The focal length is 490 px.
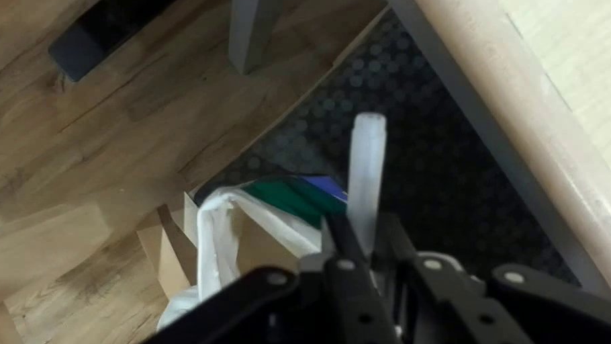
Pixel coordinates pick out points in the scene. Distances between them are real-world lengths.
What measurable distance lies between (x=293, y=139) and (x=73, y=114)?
654mm

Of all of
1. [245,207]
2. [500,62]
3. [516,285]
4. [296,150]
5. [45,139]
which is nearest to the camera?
[516,285]

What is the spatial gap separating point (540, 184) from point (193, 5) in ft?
3.019

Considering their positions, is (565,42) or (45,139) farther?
(45,139)

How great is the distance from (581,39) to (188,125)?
2.833 ft

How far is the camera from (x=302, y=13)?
107.5 cm

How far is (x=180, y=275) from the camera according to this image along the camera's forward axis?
0.449m

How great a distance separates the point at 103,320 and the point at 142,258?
0.512 feet

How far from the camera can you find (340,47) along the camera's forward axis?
1083mm

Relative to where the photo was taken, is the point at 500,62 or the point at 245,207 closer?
the point at 245,207

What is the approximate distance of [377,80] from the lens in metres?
0.576

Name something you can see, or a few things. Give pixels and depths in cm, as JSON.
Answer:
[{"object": "pen", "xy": [368, 165], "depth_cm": 16.0}]

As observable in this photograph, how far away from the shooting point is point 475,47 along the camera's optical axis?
289 millimetres

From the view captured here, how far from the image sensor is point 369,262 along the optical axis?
0.542 feet

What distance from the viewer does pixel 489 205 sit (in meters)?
0.582

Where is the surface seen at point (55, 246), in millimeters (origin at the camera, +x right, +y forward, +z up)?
(-129, 246, -38)

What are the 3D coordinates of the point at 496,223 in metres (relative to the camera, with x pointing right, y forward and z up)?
(0.220, 0.582, -0.060)

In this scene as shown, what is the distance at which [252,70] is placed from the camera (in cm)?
106.0
